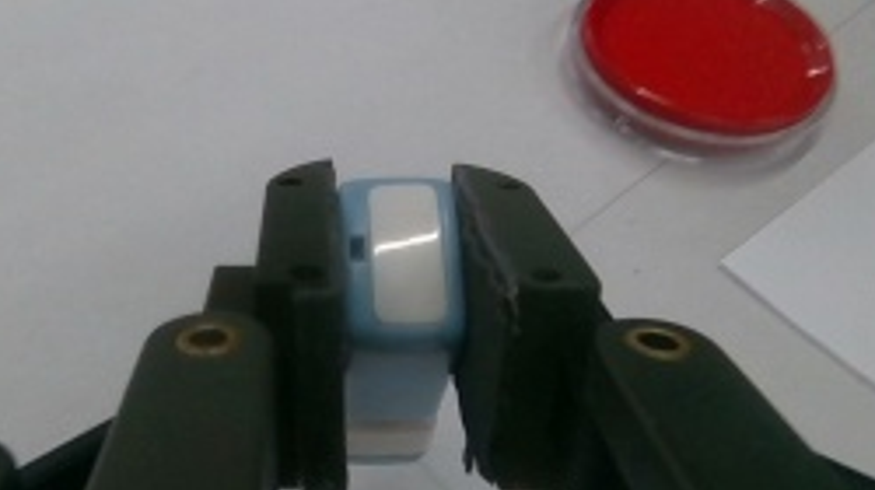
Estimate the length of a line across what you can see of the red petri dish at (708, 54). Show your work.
True size ≈ 7.7 cm
Edges: (579, 57), (831, 57)
Size in the image = 831 − 579 = 252 px
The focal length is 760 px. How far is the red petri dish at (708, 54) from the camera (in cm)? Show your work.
Depth = focal length × true size ÷ size in the image = 760 × 7.7 ÷ 252 = 23.2 cm
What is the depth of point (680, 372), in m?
0.074
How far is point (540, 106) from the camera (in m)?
0.234
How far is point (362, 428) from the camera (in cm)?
11.9
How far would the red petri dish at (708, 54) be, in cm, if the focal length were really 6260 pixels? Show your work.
Depth = focal length × true size ÷ size in the image = 6260 × 7.7 ÷ 252 = 191.3 cm
